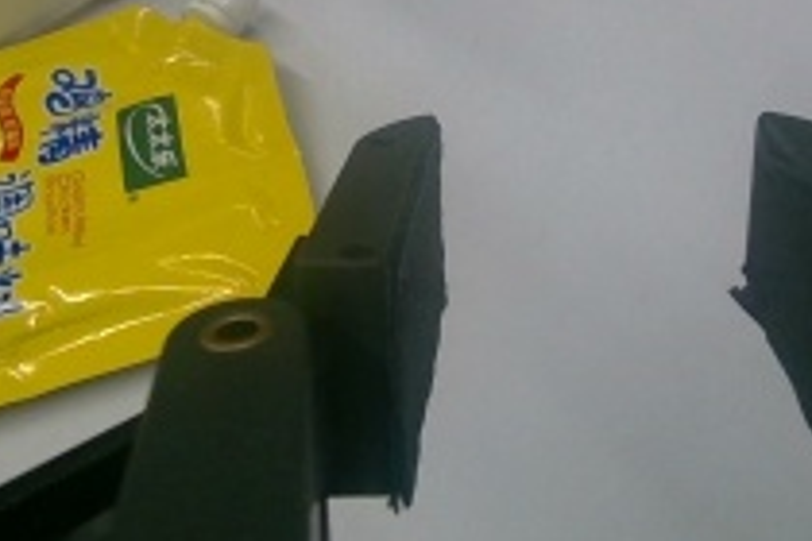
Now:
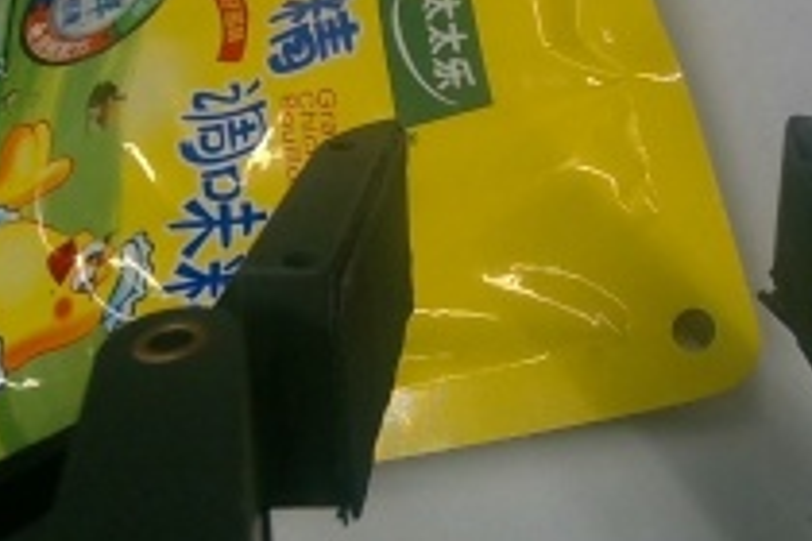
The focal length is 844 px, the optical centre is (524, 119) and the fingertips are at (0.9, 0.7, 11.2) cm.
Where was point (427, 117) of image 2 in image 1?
[144, 185]
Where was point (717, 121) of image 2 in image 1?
[322, 183]
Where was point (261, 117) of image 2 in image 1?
[29, 191]
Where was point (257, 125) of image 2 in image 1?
[26, 196]
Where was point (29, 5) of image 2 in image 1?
out of view
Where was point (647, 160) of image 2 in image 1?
[276, 199]
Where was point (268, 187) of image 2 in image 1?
[31, 231]
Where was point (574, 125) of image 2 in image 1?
[235, 184]
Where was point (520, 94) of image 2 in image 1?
[204, 169]
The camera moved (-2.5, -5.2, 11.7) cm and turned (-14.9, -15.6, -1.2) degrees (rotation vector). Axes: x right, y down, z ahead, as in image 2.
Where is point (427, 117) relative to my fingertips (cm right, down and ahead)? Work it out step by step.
In image 1: (144, 185)
Lens distortion: small
With the camera's turn undone = (144, 185) rotated by (14.9, 15.6, 1.2) degrees = (394, -39)
Disparity in y = -39 − 117 = -156 px
Pixels from centre = -39 − 119 = -158 px
Depth = (focal length × move down − pixels from centre × move ahead) / disparity = (844 × (-5.2) − (-158) × 11.7) / (-156) = (-4388.8 − (-1848.6)) / (-156) = -2540.2 / (-156) = 16.3 cm
Right of the camera = (x − centre x) × depth / focal length = (427 − 524) × 16.3 / 844 = -1.9 cm
Down from the camera = (y − centre y) × depth / focal length = (117 − 119) × 16.3 / 844 = 0.0 cm
Offset = (right, down, depth) − fingertips = (-1.9, 0.0, 16.3) − (0.9, 0.7, 11.2) = (-2.8, -0.7, 5.1) cm
Between the fingers? no
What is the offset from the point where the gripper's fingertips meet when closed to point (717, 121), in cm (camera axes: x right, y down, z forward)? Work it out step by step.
In image 1: (322, 183)
Lens distortion: small
With the camera's turn undone = (322, 183) rotated by (14.9, 15.6, 1.2) degrees = (557, -40)
Disparity in y = -40 − 121 = -161 px
Pixels from centre = -40 − 119 = -159 px
Depth = (focal length × move down − pixels from centre × move ahead) / disparity = (844 × (-5.2) − (-159) × 11.7) / (-161) = (-4388.8 − (-1860.3)) / (-161) = -2528.5 / (-161) = 15.7 cm
Right of the camera = (x − centre x) × depth / focal length = (717 − 524) × 15.7 / 844 = 3.6 cm
Down from the camera = (y − centre y) × depth / focal length = (121 − 119) × 15.7 / 844 = 0.0 cm
Offset = (right, down, depth) − fingertips = (3.6, 0.0, 15.7) − (0.9, 0.7, 11.2) = (2.7, -0.7, 4.5) cm
Between the fingers? no
